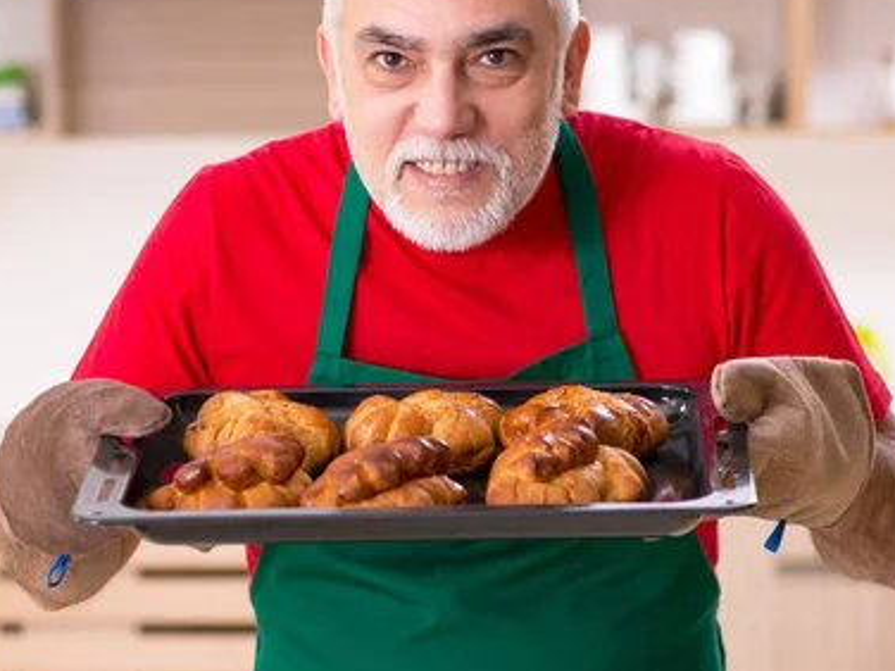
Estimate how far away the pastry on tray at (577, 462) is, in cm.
140.9
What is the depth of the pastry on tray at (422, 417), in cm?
150.8
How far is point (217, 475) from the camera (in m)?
1.413
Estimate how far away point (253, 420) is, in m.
1.515
